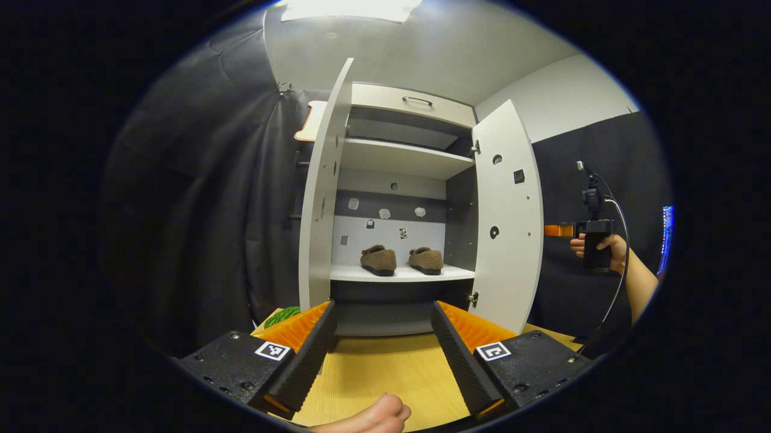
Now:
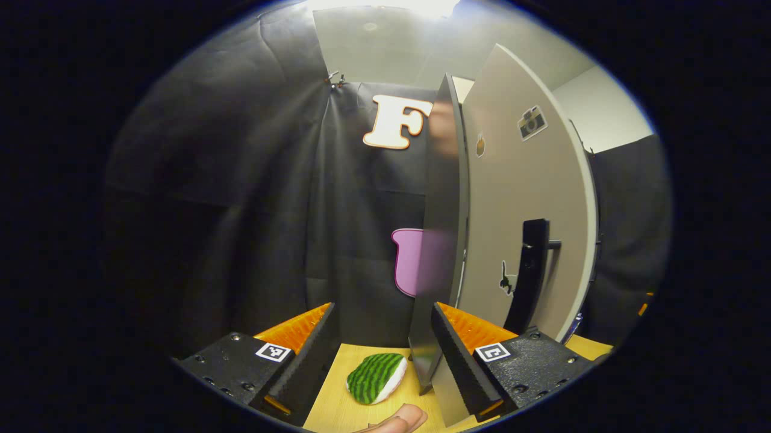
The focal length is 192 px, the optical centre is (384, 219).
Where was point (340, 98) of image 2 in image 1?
[285, 103]
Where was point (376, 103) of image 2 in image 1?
[310, 107]
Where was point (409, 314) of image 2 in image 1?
hidden
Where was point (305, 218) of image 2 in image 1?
[247, 194]
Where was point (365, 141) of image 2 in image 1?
[295, 136]
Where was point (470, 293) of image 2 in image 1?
[329, 231]
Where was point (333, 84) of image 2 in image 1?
[282, 92]
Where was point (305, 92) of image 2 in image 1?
[256, 101]
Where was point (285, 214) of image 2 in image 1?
[233, 190]
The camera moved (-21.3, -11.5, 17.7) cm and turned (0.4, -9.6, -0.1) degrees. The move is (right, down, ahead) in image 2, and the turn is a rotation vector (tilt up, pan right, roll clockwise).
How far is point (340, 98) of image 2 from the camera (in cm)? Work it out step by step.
Same point in image 1: (285, 103)
Lens distortion: too large to triangulate
Depth by eye ≈ 68.4 cm
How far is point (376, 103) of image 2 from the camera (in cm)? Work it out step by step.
Same point in image 1: (310, 107)
Lens distortion: too large to triangulate
Depth by eye ≈ 69.4 cm
